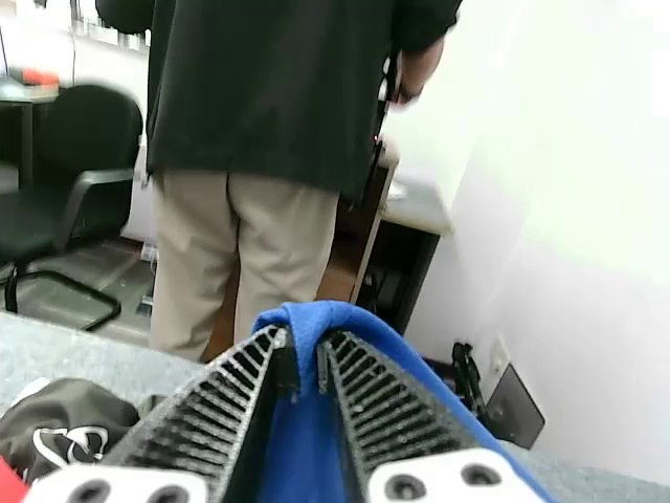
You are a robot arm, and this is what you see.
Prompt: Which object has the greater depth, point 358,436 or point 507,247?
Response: point 507,247

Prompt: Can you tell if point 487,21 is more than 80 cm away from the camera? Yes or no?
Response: yes

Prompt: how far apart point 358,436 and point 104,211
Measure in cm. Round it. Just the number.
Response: 152

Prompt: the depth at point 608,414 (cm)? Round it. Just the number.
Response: 94

